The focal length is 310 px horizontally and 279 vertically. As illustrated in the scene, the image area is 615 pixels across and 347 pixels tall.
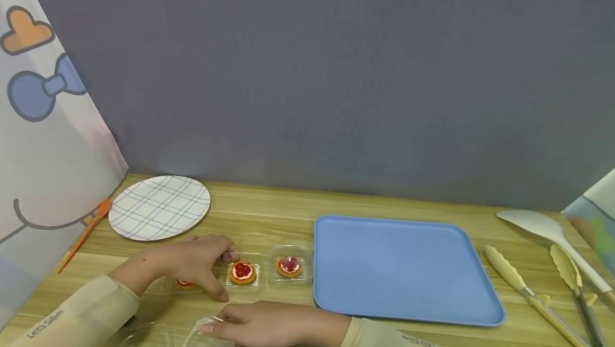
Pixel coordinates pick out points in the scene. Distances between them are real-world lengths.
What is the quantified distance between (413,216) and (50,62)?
2.339 feet

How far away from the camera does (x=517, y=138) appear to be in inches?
21.66

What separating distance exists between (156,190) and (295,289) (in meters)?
0.391

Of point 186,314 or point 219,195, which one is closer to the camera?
point 186,314

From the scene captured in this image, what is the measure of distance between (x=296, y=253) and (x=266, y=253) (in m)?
0.055

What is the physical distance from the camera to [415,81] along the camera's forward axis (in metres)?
0.478

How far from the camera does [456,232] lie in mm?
625

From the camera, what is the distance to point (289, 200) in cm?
66.2

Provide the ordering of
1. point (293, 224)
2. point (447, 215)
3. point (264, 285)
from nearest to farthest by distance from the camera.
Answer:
point (264, 285), point (293, 224), point (447, 215)

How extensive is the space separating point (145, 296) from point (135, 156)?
1.126 ft

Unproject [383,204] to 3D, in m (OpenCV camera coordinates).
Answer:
(0.165, 0.074, 0.678)

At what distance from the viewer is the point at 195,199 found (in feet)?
2.127

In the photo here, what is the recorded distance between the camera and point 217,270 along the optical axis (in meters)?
0.505

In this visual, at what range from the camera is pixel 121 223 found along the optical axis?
57.9cm

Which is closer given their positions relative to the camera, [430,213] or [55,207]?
[55,207]

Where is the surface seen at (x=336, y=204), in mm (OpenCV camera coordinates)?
(62, 73, 666)

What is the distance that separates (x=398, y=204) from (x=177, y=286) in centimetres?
47.2

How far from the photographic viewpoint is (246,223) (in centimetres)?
60.3

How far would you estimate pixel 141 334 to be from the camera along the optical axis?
41.8 cm

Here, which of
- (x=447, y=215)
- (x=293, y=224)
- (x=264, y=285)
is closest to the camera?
(x=264, y=285)

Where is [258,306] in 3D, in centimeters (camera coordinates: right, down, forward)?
(-6.6, 19.7, 40.3)

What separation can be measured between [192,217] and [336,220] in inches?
11.47
